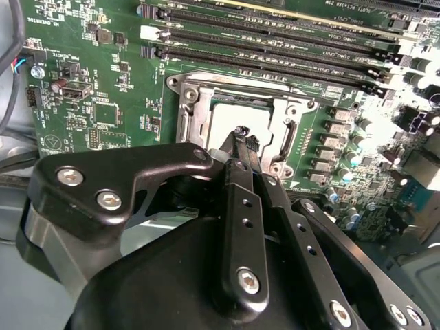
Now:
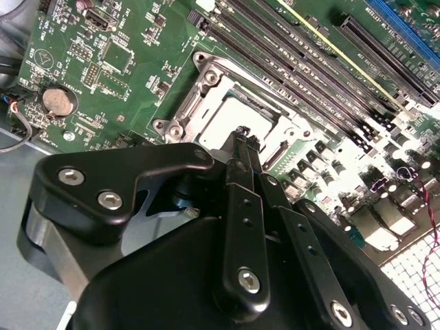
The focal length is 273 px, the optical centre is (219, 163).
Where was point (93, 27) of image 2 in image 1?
[75, 99]
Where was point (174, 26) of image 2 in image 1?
[138, 65]
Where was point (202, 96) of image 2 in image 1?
[191, 115]
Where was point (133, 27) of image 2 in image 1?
[106, 83]
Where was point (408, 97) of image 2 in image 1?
[408, 17]
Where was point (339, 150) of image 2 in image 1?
[355, 105]
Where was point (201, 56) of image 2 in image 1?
[173, 79]
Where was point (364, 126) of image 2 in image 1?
[369, 71]
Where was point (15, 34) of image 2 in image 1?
[27, 131]
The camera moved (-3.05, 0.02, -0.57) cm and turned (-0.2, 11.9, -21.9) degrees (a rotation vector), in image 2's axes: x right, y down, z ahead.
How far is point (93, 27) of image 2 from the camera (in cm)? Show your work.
Same point in image 1: (75, 99)
Lens distortion: small
Without the rotation = (75, 99) rotated by (0.2, -11.9, 21.9) degrees = (35, 22)
Parallax in x = 35 - 93 = -58 px
Pixels from centre = 35 - 219 = -184 px
Depth = (focal length * move right - pixels from centre * move ahead) / parallax = (273 * (-3.05) - (-184) * (-0.57)) / (-58) = (-832.65 - 104.88) / (-58) = -937.53 / (-58) = 16.2 cm
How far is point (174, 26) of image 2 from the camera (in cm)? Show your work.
Same point in image 1: (138, 65)
Lens distortion: small
Without the rotation = (138, 65) rotated by (0.2, -11.9, 21.9) degrees = (120, 21)
Parallax in x = 120 - 174 = -54 px
Pixels from centre = 120 - 219 = -99 px
Depth = (focal length * move right - pixels from centre * move ahead) / parallax = (273 * (-3.05) - (-99) * (-0.57)) / (-54) = (-832.65 - 56.43) / (-54) = -889.08 / (-54) = 16.5 cm
